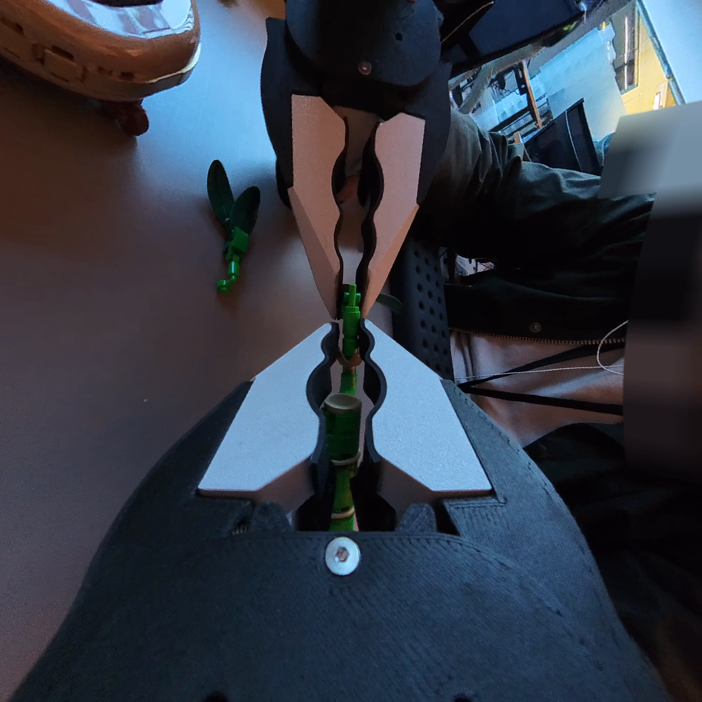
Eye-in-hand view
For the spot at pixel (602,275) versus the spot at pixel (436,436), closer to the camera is the spot at pixel (436,436).
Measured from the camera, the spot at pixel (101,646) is 4 cm away.
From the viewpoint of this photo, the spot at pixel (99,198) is 14 cm away.
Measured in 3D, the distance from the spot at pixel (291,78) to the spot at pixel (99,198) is 10 cm.
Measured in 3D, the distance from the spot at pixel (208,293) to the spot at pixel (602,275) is 41 cm.
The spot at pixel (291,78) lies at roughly 13 cm from the camera.
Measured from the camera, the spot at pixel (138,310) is 14 cm away.
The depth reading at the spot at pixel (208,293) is 17 cm.
